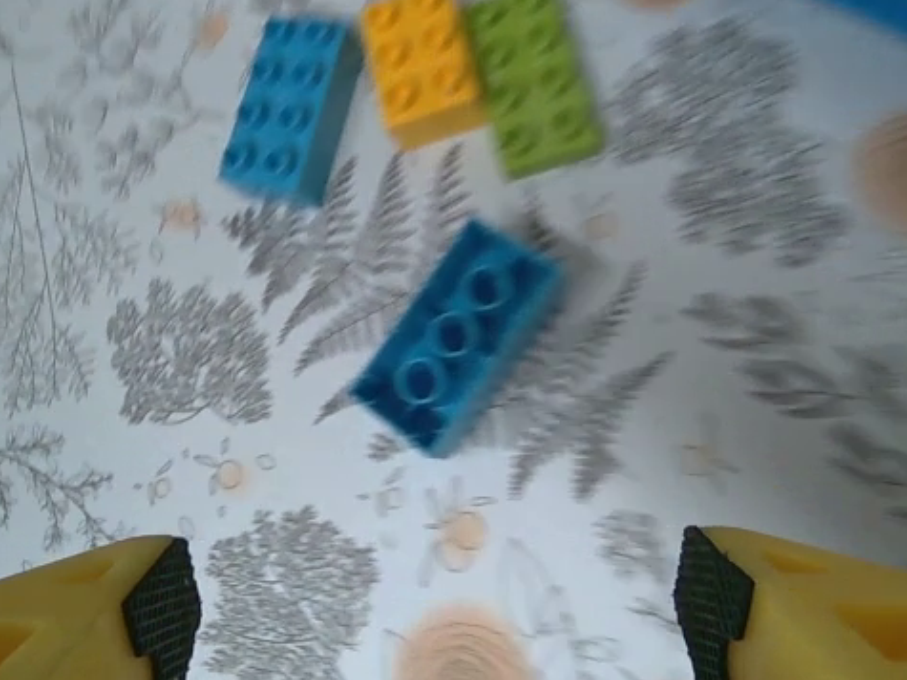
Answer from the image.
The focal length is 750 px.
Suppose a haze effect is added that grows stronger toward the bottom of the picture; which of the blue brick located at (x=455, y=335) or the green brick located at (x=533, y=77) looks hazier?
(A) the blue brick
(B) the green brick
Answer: A
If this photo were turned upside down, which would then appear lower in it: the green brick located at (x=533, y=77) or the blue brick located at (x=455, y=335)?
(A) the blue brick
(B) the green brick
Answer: B
